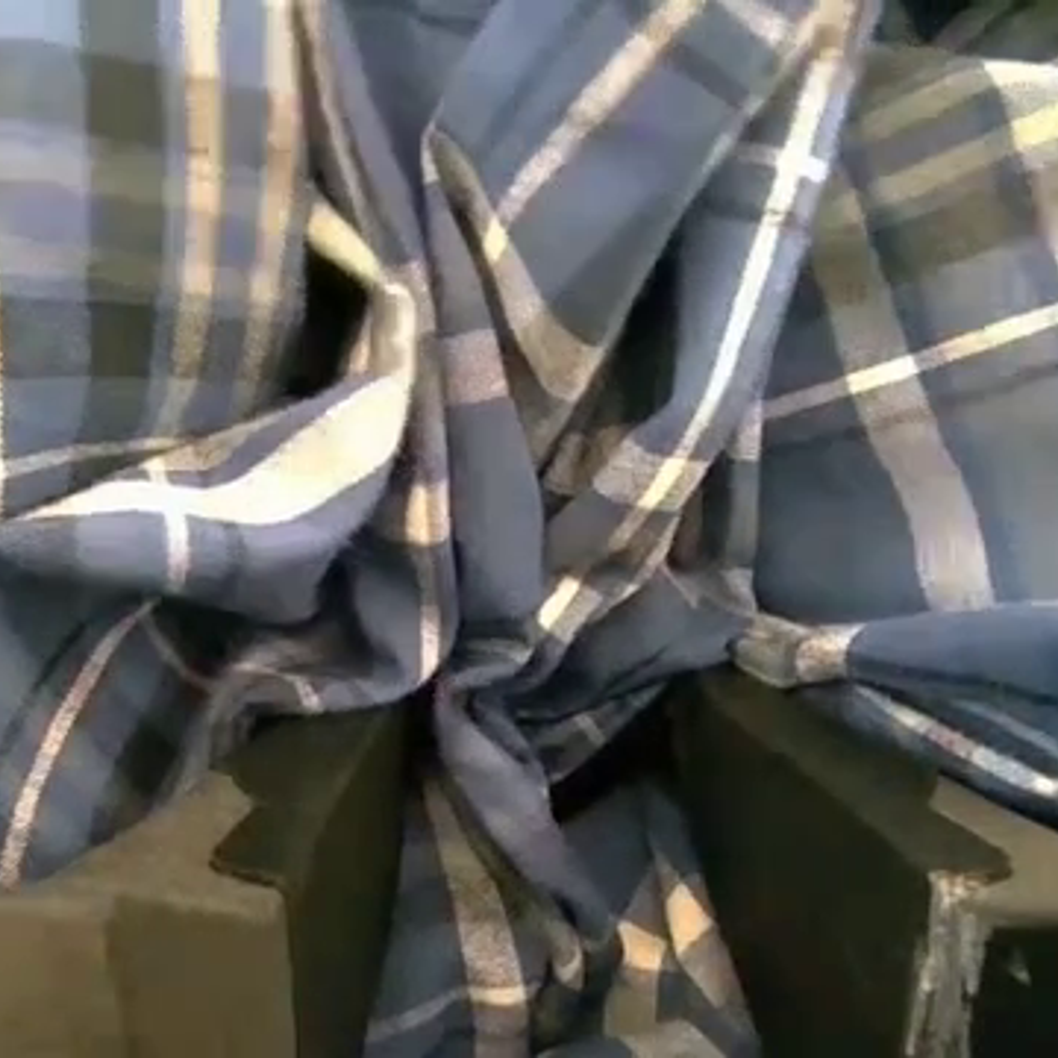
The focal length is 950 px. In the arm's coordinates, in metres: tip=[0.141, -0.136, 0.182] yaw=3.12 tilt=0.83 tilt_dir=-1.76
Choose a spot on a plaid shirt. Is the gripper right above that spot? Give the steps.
Plaid shirt: pixel (495, 771)
Going straight down, the gripper lands at: (516, 703)
Error right in the image ≈ -0.007 m
Error up in the image ≈ -0.012 m
Image right, in the arm's axes = (cos(yaw), sin(yaw)) = (cos(3.12), sin(3.12)) = (-1.000, 0.022)
Image up, in the arm's axes = (-sin(yaw), cos(yaw)) = (-0.022, -1.000)
Move = error right × image right + error up × image up = -0.007 × (-1.000, 0.022) + (-0.012) × (-0.022, -1.000) = (0.007, 0.012) m
Target = tip + move = (0.141, -0.136) + (0.007, 0.012) = (0.148, -0.124) m
Length of the move = √(0.007² + 0.012²) = 0.014 m
Lined up (within 0.02 m)? 0.014 < 0.02, so yes
